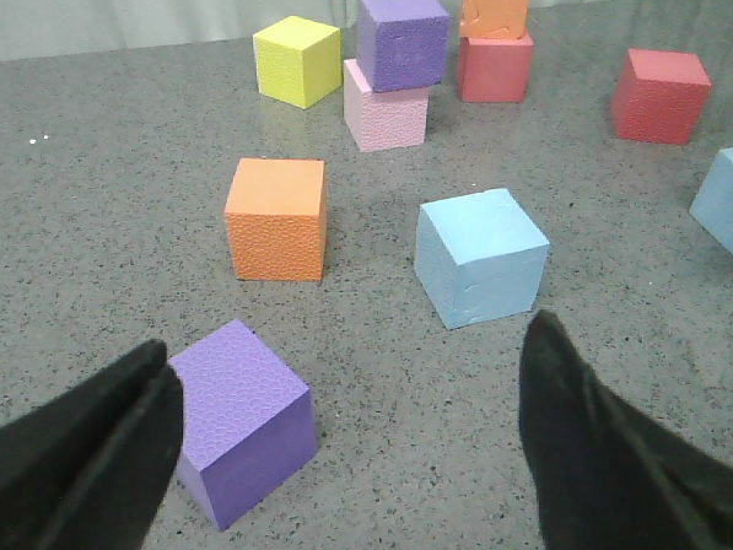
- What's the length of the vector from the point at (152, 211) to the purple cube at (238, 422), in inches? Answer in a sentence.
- In the real scene, the point at (152, 211) and the purple cube at (238, 422) are separated by 10.0 inches, point to point.
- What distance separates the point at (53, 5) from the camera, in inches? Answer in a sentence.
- The z-distance from the camera to the point at (53, 5) is 24.8 inches.
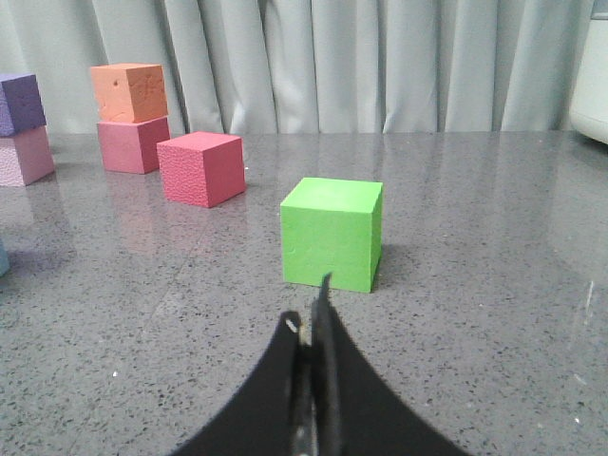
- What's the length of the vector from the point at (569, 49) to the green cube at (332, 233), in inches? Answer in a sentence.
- In the real scene, the point at (569, 49) and the green cube at (332, 233) are separated by 23.6 inches, point to point.
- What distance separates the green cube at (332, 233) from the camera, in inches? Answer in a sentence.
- The z-distance from the camera to the green cube at (332, 233) is 12.0 inches.
